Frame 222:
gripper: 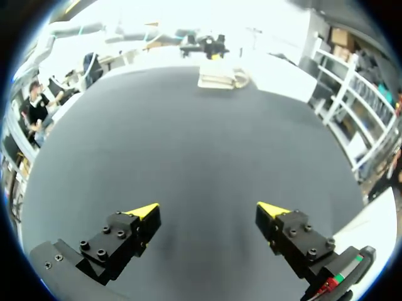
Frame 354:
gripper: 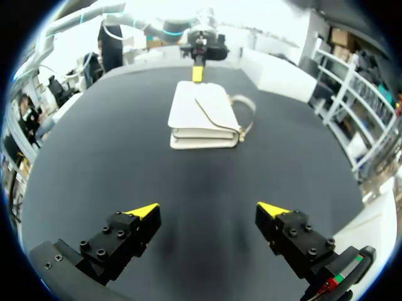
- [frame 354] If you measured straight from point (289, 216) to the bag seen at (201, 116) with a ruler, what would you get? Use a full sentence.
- The vector from point (289, 216) to the bag seen at (201, 116) has a length of 21.1 centimeters.
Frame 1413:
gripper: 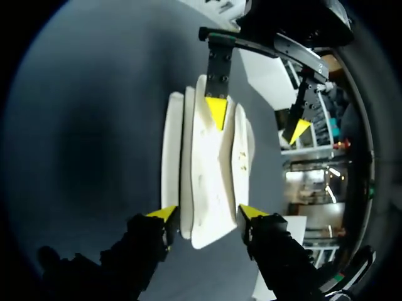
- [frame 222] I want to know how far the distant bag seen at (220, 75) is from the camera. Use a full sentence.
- The depth at the distant bag seen at (220, 75) is 42.0 centimeters.
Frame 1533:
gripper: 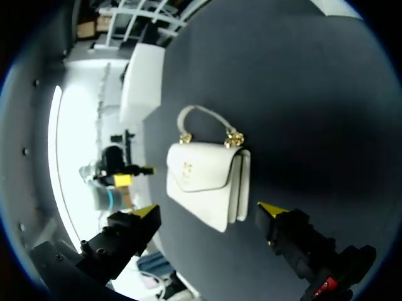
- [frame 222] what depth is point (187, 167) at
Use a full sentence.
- The camera sees point (187, 167) at a depth of 24.0 centimeters.
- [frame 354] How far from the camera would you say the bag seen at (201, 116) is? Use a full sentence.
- The depth of the bag seen at (201, 116) is 23.7 centimeters.
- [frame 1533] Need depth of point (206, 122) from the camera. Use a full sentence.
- The camera sees point (206, 122) at a depth of 28.6 centimeters.
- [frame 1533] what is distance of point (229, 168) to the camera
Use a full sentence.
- The photo places point (229, 168) at a depth of 17.5 centimeters.
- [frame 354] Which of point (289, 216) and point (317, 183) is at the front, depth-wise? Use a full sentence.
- Of point (289, 216) and point (317, 183), the shallower in depth is point (289, 216).
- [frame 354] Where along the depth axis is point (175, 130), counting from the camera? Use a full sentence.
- Point (175, 130) lies at roughly 22.7 centimeters from the camera.
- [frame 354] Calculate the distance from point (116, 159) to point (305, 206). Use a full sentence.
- As the crow flies, point (116, 159) to point (305, 206) is 40.2 centimeters.
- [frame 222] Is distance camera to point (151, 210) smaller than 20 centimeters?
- Yes
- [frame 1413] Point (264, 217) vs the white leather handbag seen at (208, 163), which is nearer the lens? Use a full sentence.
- Of point (264, 217) and the white leather handbag seen at (208, 163), the lower depth value goes to point (264, 217).
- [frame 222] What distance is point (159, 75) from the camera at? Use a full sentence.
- Point (159, 75) sits 52.2 centimeters from the camera.
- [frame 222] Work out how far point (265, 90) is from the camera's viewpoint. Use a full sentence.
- From where the picture was taken, point (265, 90) is about 50.7 centimeters away.
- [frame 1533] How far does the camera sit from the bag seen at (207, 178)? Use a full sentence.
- The camera is separated from the bag seen at (207, 178) by 20.3 centimeters.
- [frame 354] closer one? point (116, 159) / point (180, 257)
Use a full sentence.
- Measured from the camera, the closer of point (116, 159) and point (180, 257) is point (180, 257).
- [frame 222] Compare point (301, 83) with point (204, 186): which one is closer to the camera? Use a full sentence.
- Looking at point (301, 83) and point (204, 186), the camera sits closer to point (204, 186).
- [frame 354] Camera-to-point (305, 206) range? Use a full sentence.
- Point (305, 206) appears at a camera distance of 20.4 centimeters.
